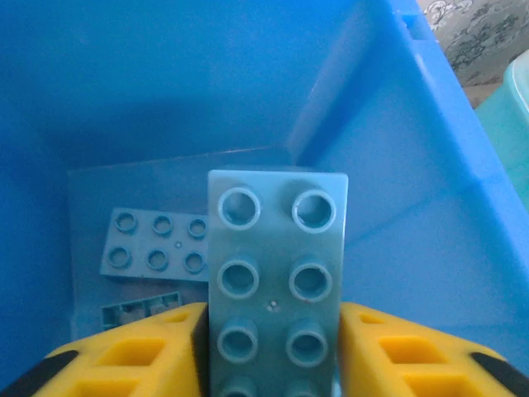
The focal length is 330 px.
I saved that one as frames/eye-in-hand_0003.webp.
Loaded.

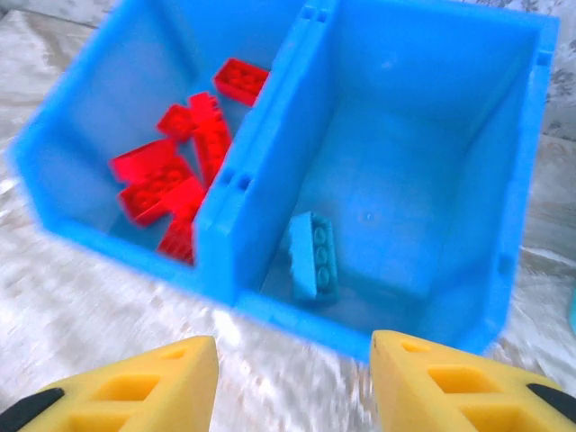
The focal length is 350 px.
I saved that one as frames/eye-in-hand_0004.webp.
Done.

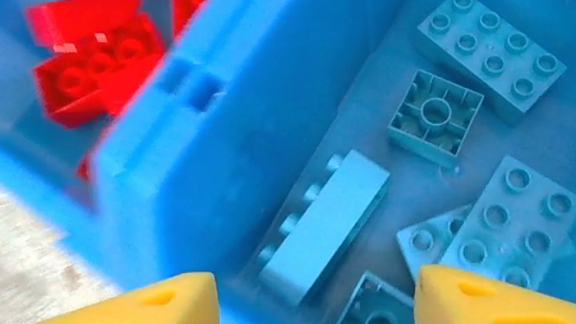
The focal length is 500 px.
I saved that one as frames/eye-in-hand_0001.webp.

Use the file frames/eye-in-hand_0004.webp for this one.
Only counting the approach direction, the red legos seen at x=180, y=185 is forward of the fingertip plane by 20.9 centimeters.
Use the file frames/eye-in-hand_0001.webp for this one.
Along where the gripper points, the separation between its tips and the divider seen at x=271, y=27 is 7.2 centimeters.
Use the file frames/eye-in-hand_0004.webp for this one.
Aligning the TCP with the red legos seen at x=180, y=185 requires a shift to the left.
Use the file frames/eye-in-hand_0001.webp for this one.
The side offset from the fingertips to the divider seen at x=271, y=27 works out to 1.2 centimeters to the left.
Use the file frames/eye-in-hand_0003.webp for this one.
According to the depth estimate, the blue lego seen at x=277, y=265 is 7.6 centimeters from the camera.
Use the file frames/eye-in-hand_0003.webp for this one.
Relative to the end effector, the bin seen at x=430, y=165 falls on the right.
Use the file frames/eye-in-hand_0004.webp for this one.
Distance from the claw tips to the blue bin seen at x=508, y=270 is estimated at 13.1 centimeters.
